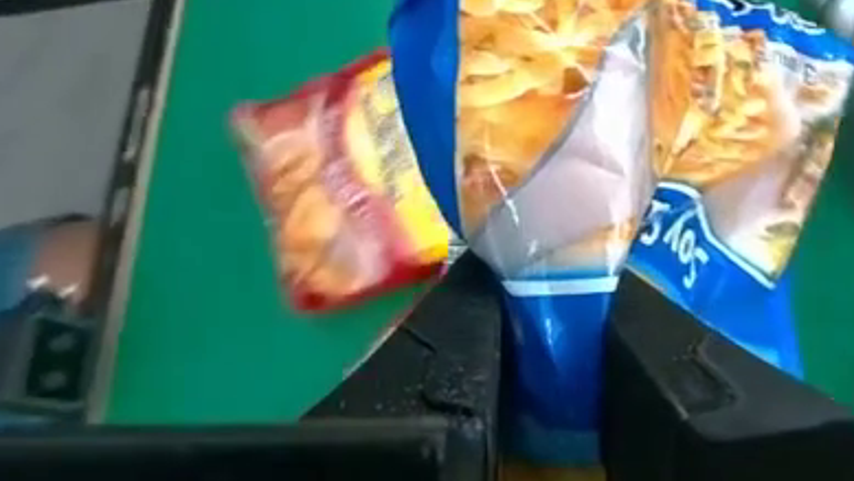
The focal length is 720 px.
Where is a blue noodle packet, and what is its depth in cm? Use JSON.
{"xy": [538, 53], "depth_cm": 8.6}
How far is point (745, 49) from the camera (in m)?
0.10
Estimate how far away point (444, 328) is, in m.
0.08
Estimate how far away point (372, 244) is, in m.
0.34
